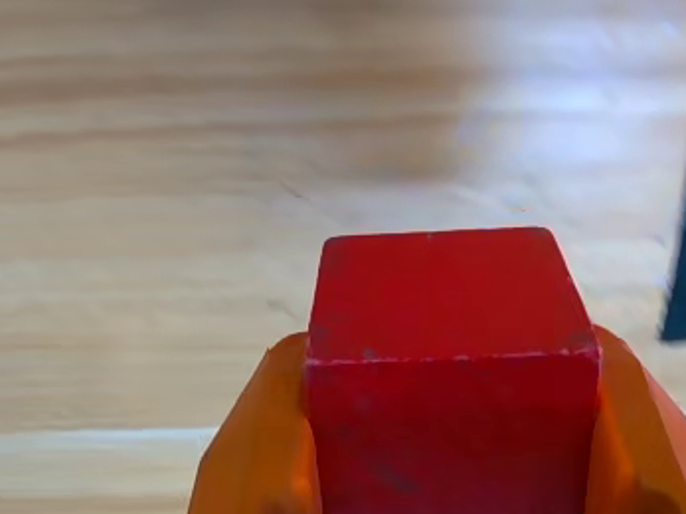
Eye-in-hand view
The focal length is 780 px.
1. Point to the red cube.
445,362
